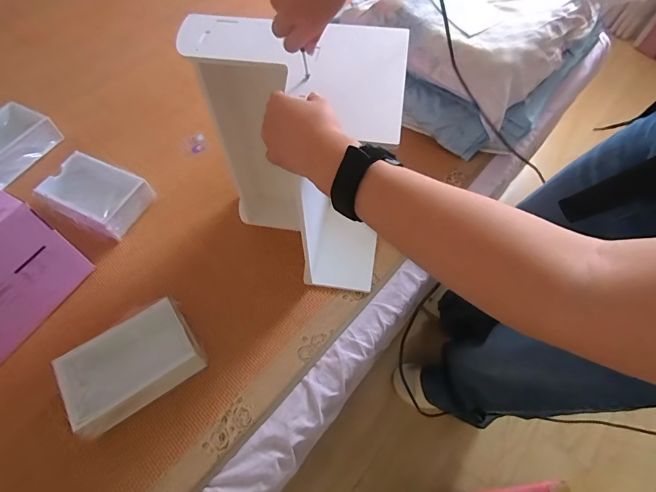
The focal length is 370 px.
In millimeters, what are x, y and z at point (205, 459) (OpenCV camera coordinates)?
(-177, 309, 536)

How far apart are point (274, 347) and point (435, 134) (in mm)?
577

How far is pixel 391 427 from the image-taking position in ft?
3.262

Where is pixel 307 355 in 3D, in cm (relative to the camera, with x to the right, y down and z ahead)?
(-3.4, 18.1, 61.3)

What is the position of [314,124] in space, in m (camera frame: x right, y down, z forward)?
(-0.012, -0.106, 0.325)

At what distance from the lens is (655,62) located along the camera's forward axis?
1.723m

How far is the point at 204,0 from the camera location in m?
1.235

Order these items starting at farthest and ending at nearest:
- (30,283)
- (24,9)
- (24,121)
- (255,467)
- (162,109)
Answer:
(24,9)
(162,109)
(24,121)
(30,283)
(255,467)

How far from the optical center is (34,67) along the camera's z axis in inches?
44.35

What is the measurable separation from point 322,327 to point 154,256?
1.168 ft

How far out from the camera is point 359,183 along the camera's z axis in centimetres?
28.4

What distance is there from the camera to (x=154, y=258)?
0.716m

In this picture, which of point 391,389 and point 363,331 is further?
point 391,389

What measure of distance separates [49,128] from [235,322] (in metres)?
0.661

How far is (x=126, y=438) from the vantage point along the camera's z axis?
56.0cm

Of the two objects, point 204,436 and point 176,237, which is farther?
point 176,237

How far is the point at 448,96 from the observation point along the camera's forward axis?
31.89 inches

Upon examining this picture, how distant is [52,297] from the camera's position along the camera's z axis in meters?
0.641

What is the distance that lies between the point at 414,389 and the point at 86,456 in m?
0.739

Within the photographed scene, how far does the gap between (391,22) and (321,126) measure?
22.26 inches

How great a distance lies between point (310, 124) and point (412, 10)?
573mm

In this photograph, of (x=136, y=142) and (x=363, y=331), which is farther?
(x=136, y=142)

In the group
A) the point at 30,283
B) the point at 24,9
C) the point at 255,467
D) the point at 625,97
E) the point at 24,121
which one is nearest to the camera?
the point at 255,467
